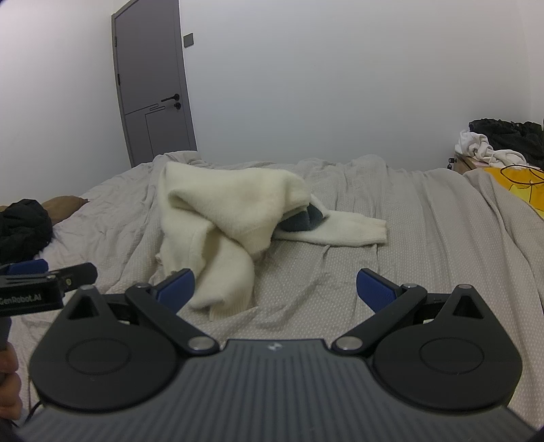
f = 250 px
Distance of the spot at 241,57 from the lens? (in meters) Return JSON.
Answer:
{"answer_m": 1.279}
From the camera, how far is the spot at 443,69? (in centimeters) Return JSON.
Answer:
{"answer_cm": 88.1}
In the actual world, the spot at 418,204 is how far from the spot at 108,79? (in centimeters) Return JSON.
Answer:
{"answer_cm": 246.8}
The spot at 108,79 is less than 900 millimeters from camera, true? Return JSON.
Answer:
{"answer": false}
